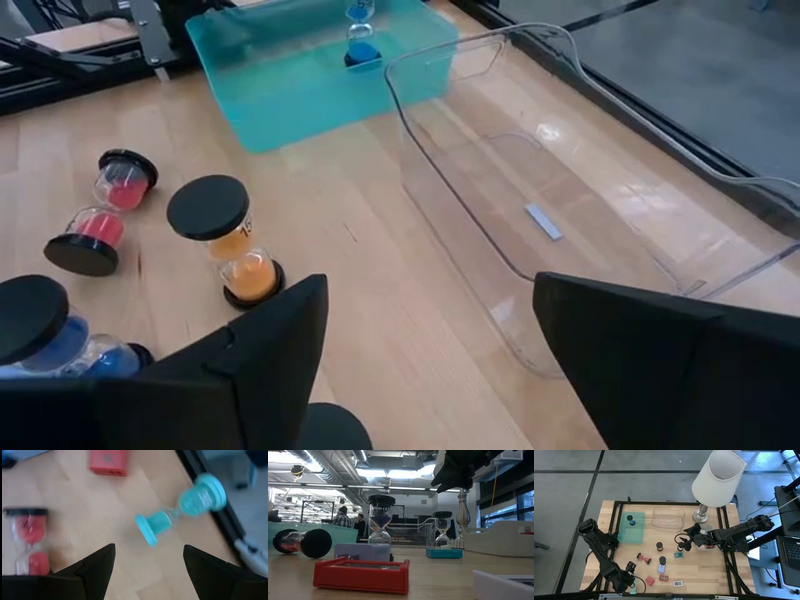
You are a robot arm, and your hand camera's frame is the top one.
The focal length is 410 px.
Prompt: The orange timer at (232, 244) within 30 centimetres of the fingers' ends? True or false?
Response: True.

